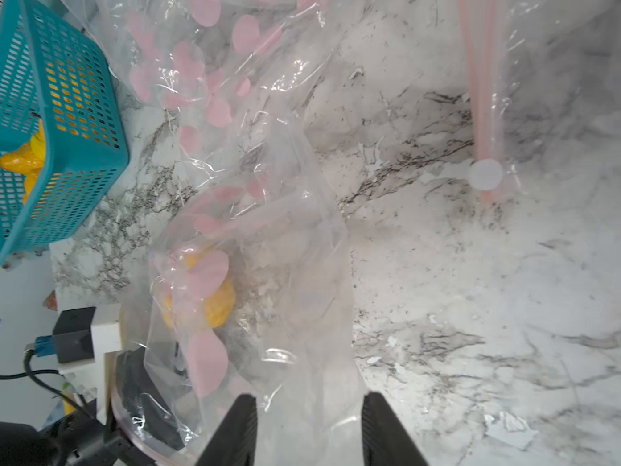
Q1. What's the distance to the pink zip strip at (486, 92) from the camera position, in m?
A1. 0.188 meters

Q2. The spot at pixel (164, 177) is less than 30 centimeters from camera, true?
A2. No

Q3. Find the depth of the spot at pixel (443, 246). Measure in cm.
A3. 20.3 centimeters

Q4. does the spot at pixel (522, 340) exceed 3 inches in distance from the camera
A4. Yes

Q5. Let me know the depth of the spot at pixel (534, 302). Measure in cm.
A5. 17.8 centimeters

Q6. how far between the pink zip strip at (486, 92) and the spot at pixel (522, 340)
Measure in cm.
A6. 14.1 centimeters

